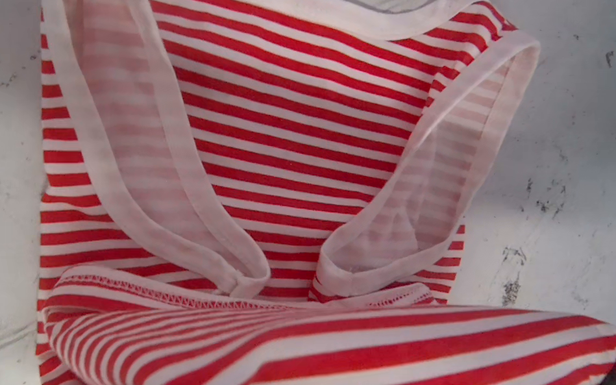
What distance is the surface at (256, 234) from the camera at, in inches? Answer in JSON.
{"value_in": 8.4}

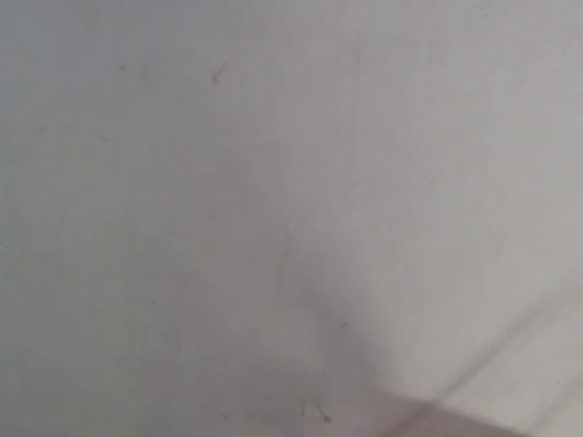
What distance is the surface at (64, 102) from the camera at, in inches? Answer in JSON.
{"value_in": 3.6}

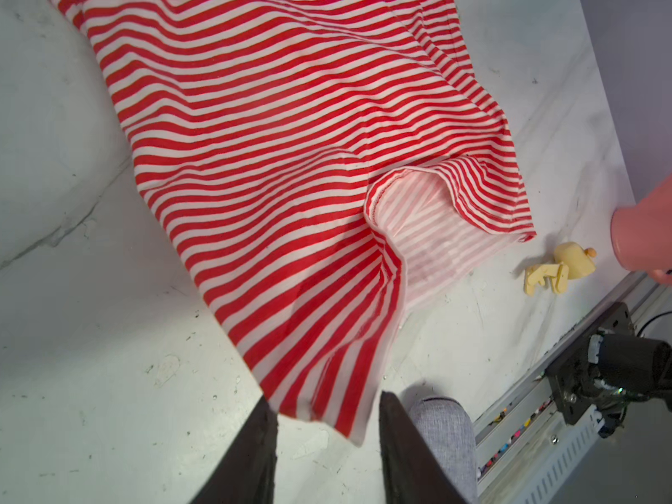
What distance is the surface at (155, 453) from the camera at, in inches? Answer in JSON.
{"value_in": 6.8}

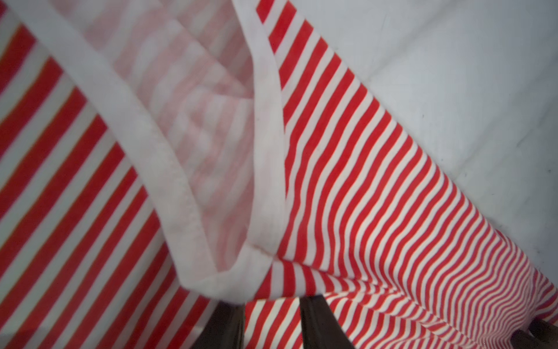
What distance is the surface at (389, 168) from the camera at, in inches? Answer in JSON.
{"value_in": 4.3}

